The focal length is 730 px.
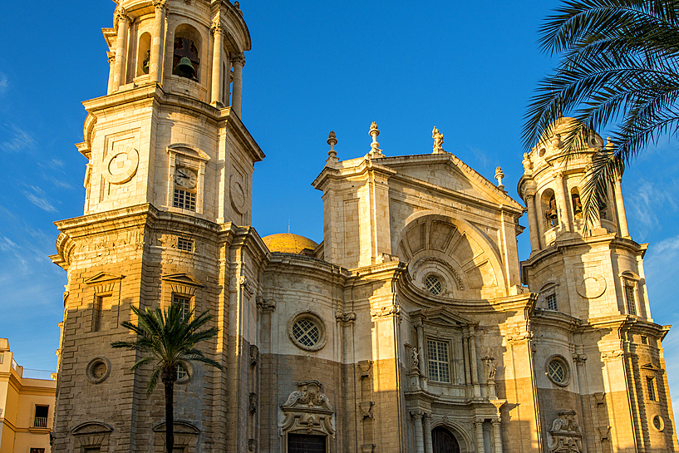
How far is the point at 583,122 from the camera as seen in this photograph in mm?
16184

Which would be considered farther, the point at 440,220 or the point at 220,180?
the point at 440,220

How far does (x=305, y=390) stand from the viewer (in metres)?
31.4

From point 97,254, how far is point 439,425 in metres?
18.1

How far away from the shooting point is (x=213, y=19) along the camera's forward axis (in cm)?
3303

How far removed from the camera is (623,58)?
1549 centimetres

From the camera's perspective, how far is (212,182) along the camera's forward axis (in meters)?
30.0

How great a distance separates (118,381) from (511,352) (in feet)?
68.7

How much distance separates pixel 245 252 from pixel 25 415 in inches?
1010

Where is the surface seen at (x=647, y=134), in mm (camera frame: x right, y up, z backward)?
(6826, 2047, -15990)

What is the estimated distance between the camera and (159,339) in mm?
22939

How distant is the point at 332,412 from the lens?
104 ft

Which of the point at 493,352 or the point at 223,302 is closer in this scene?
the point at 223,302

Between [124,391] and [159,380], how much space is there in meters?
1.29

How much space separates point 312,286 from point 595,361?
1879 centimetres

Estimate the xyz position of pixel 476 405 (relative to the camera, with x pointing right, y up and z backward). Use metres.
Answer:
(6.80, -8.85, -36.02)

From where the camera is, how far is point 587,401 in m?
41.2

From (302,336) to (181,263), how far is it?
7699mm

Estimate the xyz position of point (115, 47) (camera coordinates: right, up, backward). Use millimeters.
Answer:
(-9999, 7995, -32628)

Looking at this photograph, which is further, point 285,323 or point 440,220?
point 440,220

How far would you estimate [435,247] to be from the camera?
40549 millimetres

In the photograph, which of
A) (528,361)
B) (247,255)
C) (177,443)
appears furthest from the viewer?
(528,361)

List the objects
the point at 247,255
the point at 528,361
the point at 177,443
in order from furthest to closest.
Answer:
the point at 528,361 > the point at 247,255 > the point at 177,443
